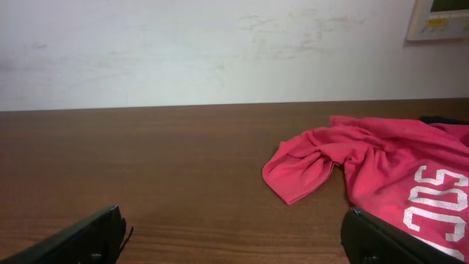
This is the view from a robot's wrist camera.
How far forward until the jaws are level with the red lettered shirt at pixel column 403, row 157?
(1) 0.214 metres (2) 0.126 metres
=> 1
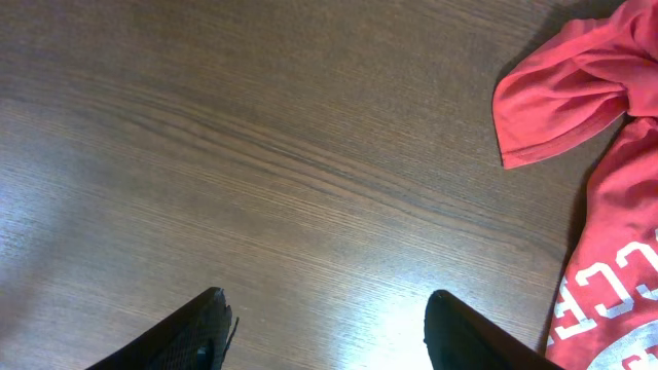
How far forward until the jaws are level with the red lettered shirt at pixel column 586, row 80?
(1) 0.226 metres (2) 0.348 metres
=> 1
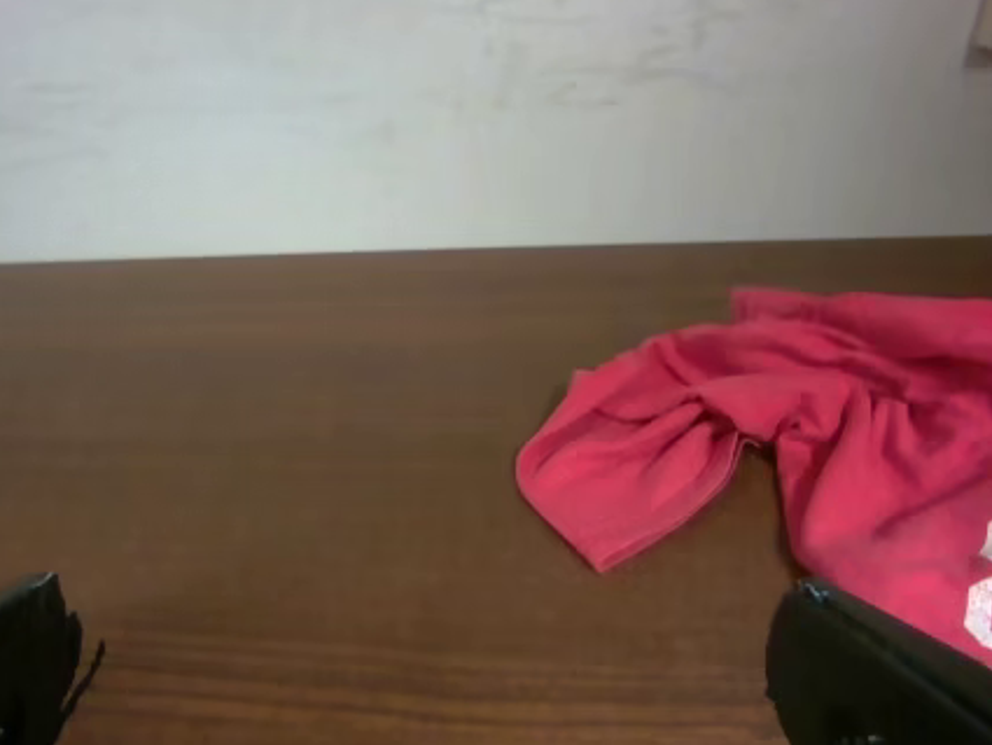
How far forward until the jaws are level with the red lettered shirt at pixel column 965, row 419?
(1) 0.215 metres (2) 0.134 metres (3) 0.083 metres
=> 1
